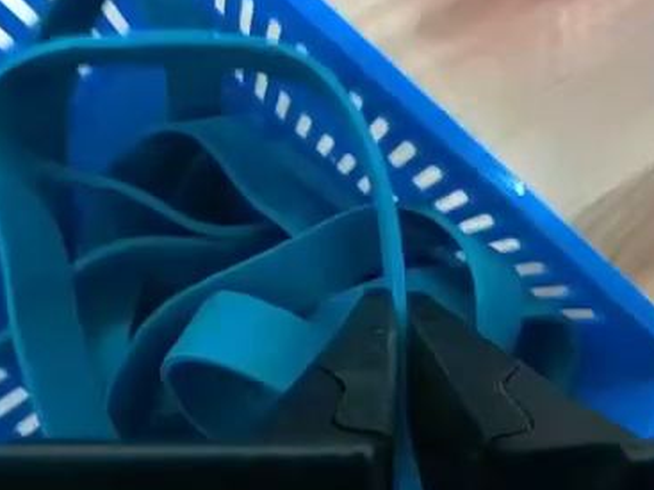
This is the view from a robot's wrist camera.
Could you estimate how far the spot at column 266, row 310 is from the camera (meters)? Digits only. 0.095
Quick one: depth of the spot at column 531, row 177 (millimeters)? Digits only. 162
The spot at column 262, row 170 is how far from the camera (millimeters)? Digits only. 125
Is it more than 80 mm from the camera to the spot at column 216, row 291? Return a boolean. True
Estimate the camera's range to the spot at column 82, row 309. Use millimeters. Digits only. 117
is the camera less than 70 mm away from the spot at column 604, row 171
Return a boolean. False
